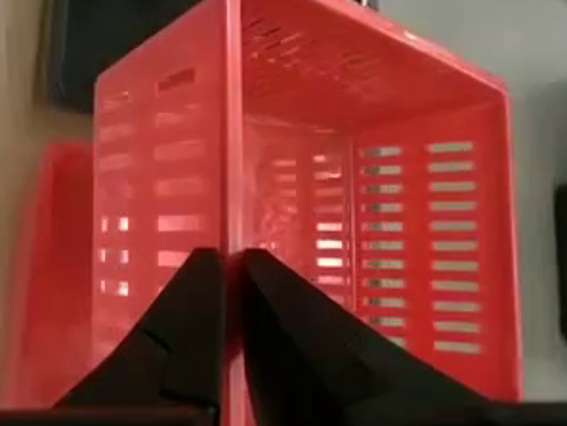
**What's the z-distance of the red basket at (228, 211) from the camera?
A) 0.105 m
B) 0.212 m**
A

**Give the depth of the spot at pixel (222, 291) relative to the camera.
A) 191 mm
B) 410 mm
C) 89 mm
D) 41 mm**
C

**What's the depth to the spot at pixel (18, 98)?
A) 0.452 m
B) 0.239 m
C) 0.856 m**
B

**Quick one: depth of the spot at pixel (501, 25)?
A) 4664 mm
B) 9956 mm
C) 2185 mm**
C

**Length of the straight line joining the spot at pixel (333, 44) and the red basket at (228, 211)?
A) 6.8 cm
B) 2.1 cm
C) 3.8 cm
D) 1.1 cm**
A

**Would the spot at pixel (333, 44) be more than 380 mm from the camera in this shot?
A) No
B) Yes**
A

